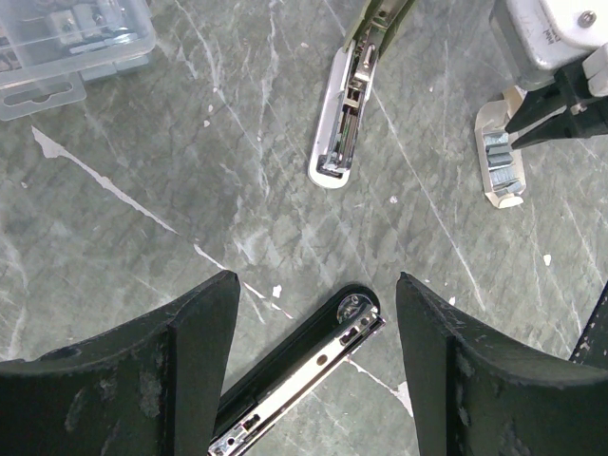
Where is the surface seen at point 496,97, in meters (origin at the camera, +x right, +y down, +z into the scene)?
(0.168, -0.114, 0.346)

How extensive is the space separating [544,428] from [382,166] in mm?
273

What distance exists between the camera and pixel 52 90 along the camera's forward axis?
223 mm

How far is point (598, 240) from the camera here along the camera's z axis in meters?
0.368

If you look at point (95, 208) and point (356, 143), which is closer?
point (95, 208)

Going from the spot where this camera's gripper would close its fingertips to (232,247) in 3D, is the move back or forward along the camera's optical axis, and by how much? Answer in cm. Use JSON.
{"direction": "forward", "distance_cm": 12.8}

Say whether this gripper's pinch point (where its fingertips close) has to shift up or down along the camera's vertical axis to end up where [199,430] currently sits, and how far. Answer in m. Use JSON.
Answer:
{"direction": "down", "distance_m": 0.035}

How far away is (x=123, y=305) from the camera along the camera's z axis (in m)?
0.258

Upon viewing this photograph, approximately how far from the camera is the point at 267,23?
293 millimetres

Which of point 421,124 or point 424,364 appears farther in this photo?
point 421,124

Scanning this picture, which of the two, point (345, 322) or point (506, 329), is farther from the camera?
point (506, 329)

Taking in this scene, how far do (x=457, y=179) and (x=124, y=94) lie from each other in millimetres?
250

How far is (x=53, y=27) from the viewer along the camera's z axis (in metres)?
0.223

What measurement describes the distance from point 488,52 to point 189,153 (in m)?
0.267

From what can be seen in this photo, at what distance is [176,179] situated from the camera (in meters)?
0.270

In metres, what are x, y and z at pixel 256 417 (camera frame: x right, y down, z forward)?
(-0.029, 0.115, 0.249)

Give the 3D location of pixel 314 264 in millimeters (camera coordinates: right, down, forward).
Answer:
(8, 26, 292)

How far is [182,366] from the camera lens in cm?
9.5

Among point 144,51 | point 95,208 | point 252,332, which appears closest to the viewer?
point 144,51

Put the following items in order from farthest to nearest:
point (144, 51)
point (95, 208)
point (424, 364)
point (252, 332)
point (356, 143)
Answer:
1. point (356, 143)
2. point (252, 332)
3. point (95, 208)
4. point (144, 51)
5. point (424, 364)

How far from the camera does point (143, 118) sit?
267 mm

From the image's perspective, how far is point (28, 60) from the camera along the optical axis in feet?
0.718

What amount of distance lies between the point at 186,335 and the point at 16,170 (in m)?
0.212

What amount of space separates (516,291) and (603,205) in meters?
0.135

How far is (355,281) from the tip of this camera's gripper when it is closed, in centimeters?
15.5

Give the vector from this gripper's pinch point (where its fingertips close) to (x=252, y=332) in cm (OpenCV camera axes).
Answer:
(-3.9, 5.1, 12.8)

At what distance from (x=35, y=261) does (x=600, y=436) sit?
279 millimetres
